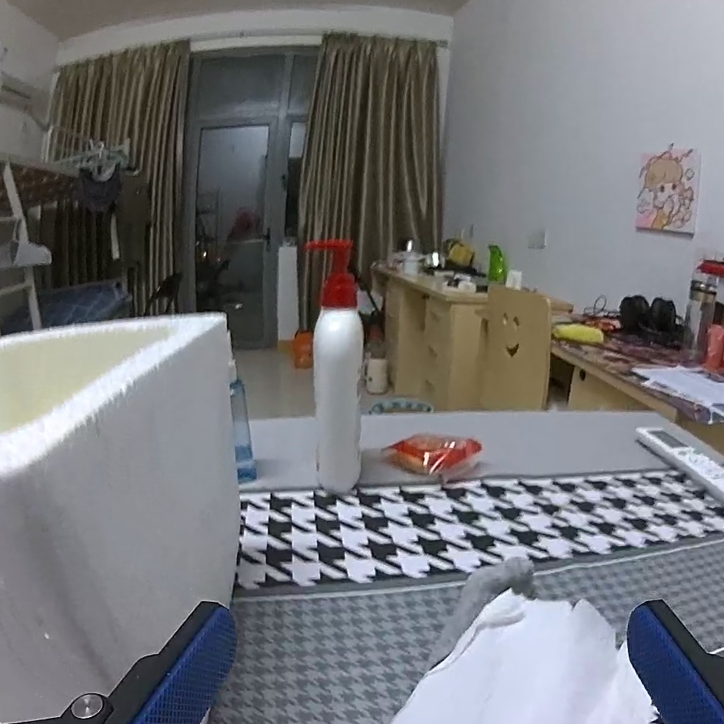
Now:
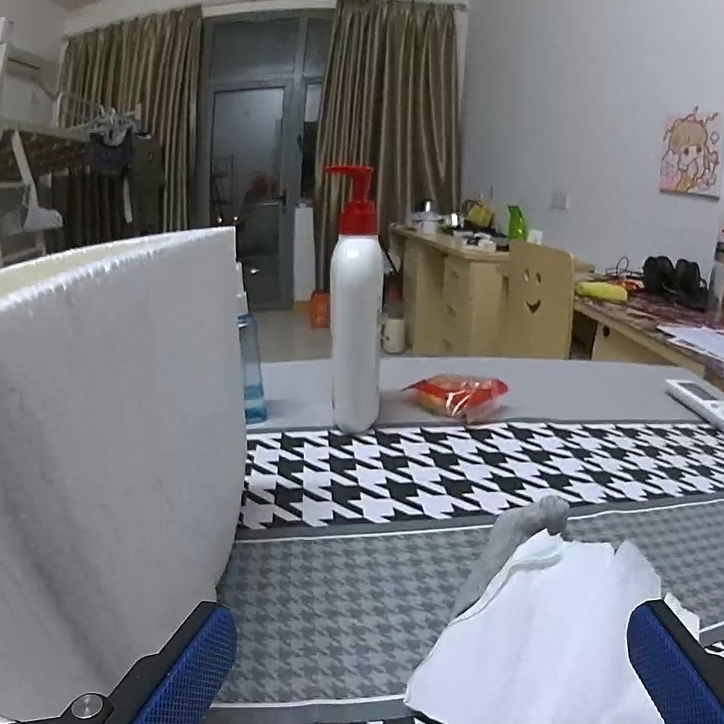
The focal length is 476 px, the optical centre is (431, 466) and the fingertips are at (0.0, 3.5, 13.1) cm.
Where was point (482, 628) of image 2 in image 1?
[453, 678]
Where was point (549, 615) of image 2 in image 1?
[513, 666]
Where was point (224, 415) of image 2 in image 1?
[219, 501]
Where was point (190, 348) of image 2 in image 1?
[189, 438]
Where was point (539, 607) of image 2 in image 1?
[503, 659]
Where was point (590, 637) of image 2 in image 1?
[549, 685]
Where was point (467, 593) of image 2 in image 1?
[440, 647]
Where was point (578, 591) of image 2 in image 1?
[538, 644]
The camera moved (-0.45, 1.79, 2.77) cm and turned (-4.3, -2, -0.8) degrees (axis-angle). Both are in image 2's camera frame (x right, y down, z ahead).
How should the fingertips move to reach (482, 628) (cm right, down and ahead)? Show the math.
In image 1: (453, 678)
Lens distortion: significant, but it mostly cancels in the depth
Corrected for the turn = (453, 678) rotated by (4.3, 2, 0.8) degrees = (466, 637)
Shift in x = 466 - 482 = -16 px
Pixels from centre = 466 - 431 = 35 px
Depth = (focal length * move right - pixels from centre * move ahead) / shift = (476 * (-0.45) - 35 * 2.77) / (-16) = (-214.2 - 96.95) / (-16) = -311.15 / (-16) = 19.4 cm
Right of the camera ~ 2.2 cm
Down from the camera ~ 6.9 cm
Offset = (right, down, depth) - fingertips = (2.2, 6.9, 19.4) - (0.0, 3.5, 13.1) = (2.2, 3.4, 6.3) cm
Is that point where the fingertips would close? no
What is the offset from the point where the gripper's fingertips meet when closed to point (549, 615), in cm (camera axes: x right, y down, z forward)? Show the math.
In image 1: (513, 666)
Lens distortion: significant, but it mostly cancels in the depth
Corrected for the turn = (513, 666) rotated by (4.3, 2, 0.8) degrees = (525, 628)
Shift in x = 525 - 549 = -24 px
Pixels from centre = 525 - 431 = 94 px
Depth = (focal length * move right - pixels from centre * move ahead) / shift = (476 * (-0.45) - 94 * 2.77) / (-24) = (-214.2 - 260.38) / (-24) = -474.58 / (-24) = 19.8 cm
Right of the camera ~ 5.2 cm
Down from the camera ~ 6.6 cm
Offset = (right, down, depth) - fingertips = (5.2, 6.6, 19.8) - (0.0, 3.5, 13.1) = (5.2, 3.1, 6.7) cm
Is that point where the fingertips would close? no
